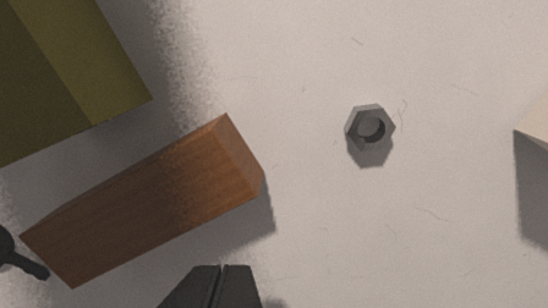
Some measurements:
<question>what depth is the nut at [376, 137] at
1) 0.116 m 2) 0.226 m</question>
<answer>1) 0.116 m</answer>
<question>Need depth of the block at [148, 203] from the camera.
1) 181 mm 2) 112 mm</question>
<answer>2) 112 mm</answer>
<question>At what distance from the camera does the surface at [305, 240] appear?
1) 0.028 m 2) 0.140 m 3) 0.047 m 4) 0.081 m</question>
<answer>2) 0.140 m</answer>
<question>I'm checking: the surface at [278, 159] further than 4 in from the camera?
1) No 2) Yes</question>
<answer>2) Yes</answer>
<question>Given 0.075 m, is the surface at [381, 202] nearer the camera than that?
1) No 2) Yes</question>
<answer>1) No</answer>
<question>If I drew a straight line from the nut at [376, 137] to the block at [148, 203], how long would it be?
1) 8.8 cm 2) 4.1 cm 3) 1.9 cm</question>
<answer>1) 8.8 cm</answer>
